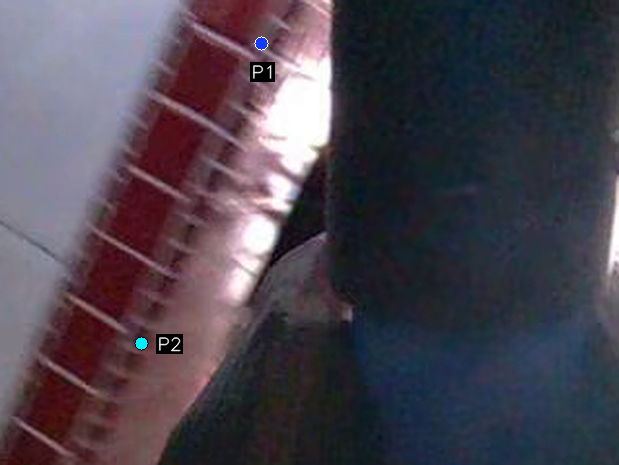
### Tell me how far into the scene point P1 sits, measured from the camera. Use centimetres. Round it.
approximately 50 centimeters

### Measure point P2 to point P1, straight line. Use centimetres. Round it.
approximately 22 centimeters

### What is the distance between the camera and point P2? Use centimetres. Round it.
approximately 55 centimeters

